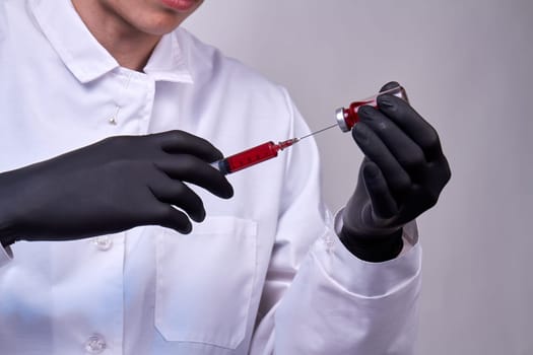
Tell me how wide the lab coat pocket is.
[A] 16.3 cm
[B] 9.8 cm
B
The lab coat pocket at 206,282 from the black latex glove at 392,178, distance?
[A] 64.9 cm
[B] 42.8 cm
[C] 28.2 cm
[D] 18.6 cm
C
